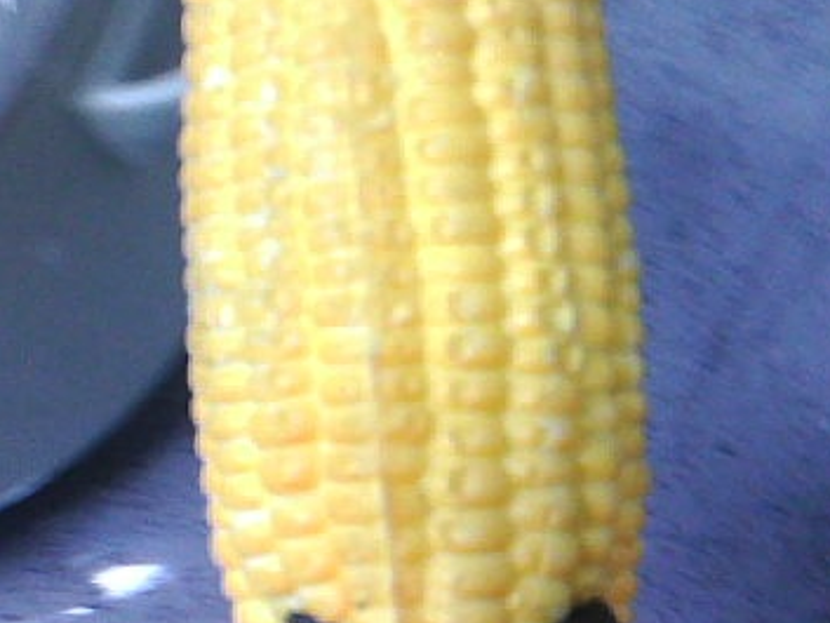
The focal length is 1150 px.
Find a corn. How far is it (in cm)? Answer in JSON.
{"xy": [415, 337], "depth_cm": 10.5}
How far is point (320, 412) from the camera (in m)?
0.11
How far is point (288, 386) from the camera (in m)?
0.11
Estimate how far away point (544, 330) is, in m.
0.11
